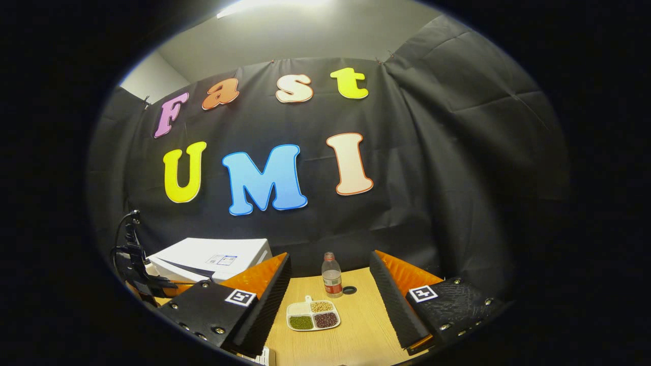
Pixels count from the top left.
Query: Which is nearer to us in this shot, the bottle at (331, 277) or point (392, 149)?
Result: bottle at (331, 277)
Query: What's the distance between the bottle at (331, 277) and point (311, 82) in millimetres? Leave out the unit.
Result: 994
Query: the camera and point (311, 82) more than 300 mm apart? Answer yes or no.
Result: Yes
Query: Work out how far point (341, 244) is from point (286, 75). Give it in millimetres. Leave out the unit.
Result: 1013
Query: Quick one: depth of point (341, 244) in millimetres? Leave out the unit.
Result: 660
Query: Tell me the distance from the viewpoint to point (286, 75). Give it in millimetres. Leave out the unit.
Result: 680
Query: Length of the straight line joining point (392, 149) and point (431, 102) in millimetres? Leave out the unit.
Result: 356
